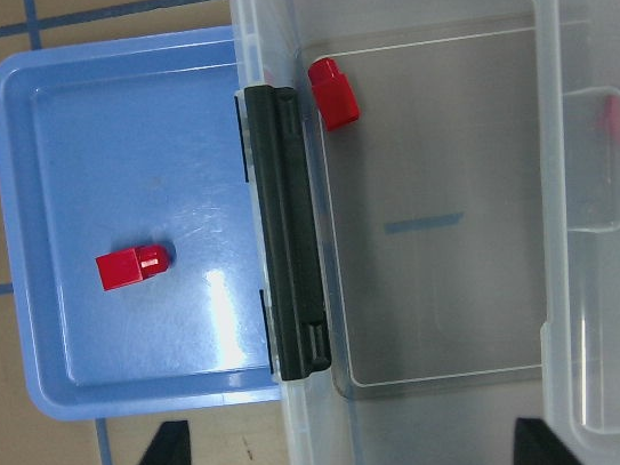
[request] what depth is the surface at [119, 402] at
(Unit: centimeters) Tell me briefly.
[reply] Estimated at 48.7 cm.
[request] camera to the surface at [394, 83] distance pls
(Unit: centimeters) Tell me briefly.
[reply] Approximately 48.3 cm.
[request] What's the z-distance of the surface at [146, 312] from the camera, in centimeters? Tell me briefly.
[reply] Depth: 50.2 cm.
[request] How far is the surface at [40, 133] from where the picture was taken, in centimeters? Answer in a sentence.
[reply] That's 49.9 cm.
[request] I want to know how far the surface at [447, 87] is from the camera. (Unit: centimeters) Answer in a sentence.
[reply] It's 48.2 cm away.
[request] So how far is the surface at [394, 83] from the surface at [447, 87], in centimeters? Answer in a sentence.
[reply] It's about 4.8 cm.
